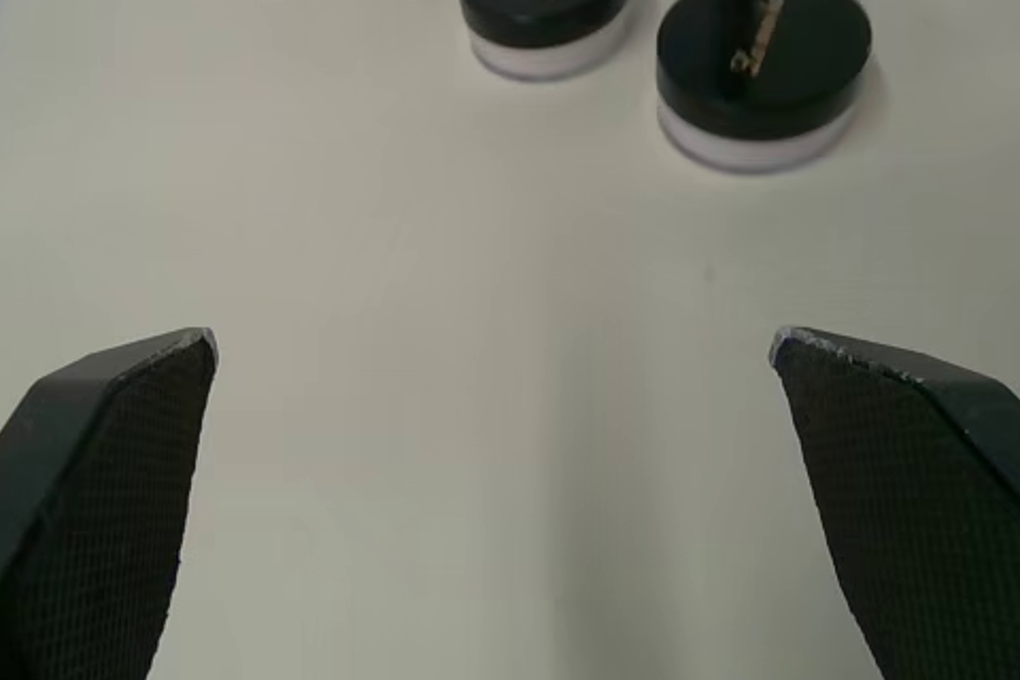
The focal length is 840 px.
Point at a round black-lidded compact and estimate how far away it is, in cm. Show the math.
Pixel: (766, 49)
Opposite edges: (657, 70), (863, 70)
Size in the image = 863 - 657 = 206 px
True size ≈ 5.2 cm
Depth = focal length * true size / size in the image = 840 * 5.2 / 206 = 21.2 cm
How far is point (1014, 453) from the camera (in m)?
0.066
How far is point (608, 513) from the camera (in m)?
0.192
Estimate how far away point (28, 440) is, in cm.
6.7
